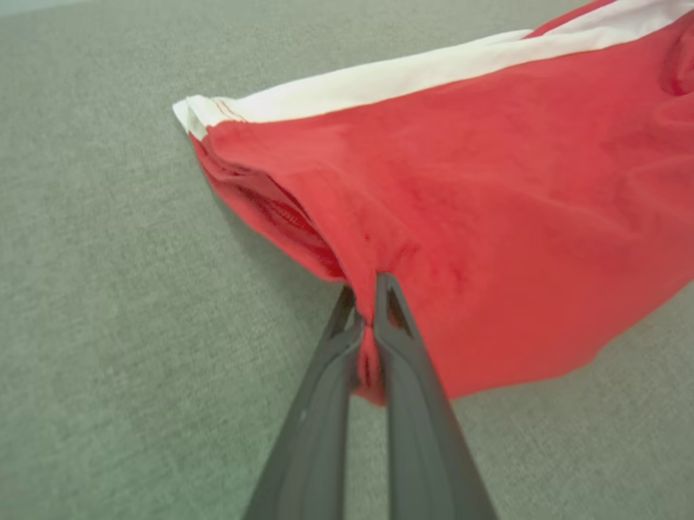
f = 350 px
So how far away from us is the garment near <516, 195> in this picture (meters)?
0.158

Pixel <404, 269> is how far from the camera (meters)?
0.135

What's the camera depth reading for pixel <172, 347> (meters)?
0.129

Depth to pixel <334, 149>, please. [meters]
0.165

